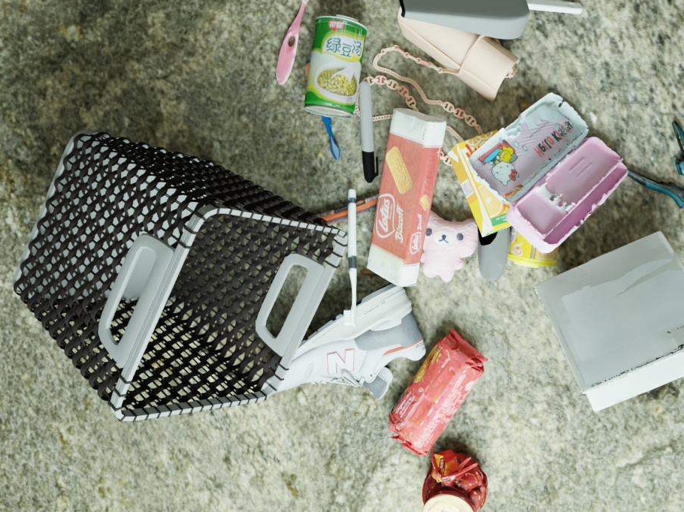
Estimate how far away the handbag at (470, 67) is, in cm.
87.2
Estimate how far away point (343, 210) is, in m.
0.939
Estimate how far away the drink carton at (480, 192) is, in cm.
85.8
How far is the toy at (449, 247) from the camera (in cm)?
92.4
